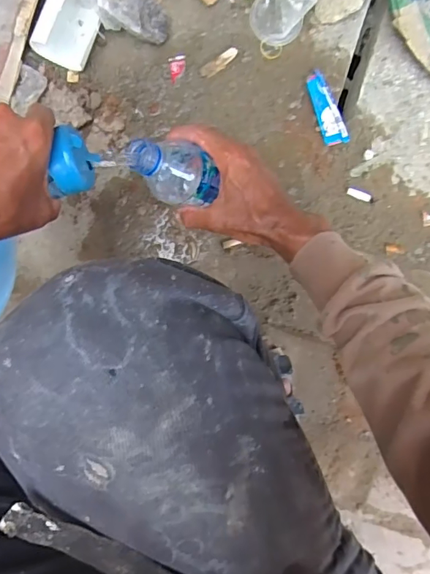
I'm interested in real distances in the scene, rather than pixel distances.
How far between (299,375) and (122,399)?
1.482ft

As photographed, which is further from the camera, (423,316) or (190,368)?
(423,316)

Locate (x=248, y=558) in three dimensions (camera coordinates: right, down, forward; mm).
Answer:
(19, 150, 254)

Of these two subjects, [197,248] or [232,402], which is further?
[197,248]

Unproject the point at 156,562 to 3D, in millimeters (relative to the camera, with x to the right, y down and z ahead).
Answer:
(-30, 142, 238)

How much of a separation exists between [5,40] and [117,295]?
1.830 feet

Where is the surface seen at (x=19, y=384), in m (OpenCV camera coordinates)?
(-0.086, 0.043, 0.202)

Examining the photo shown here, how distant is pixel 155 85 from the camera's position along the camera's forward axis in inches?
24.46

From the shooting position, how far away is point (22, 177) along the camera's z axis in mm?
336

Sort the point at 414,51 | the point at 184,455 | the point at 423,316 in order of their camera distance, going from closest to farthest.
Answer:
the point at 184,455, the point at 423,316, the point at 414,51

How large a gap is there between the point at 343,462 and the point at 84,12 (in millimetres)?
702

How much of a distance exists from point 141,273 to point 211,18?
1.782 feet

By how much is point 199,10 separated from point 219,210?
0.35m

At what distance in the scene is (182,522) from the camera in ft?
0.75

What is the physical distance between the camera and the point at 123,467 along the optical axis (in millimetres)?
211

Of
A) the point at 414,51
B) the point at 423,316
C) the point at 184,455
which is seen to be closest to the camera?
the point at 184,455

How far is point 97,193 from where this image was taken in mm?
624

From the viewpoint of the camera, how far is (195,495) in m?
0.23

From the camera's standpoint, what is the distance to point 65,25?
2.053 ft

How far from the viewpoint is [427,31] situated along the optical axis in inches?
23.69

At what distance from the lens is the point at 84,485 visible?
0.21 m

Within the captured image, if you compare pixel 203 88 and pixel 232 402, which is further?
pixel 203 88

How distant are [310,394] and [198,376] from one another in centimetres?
43.4
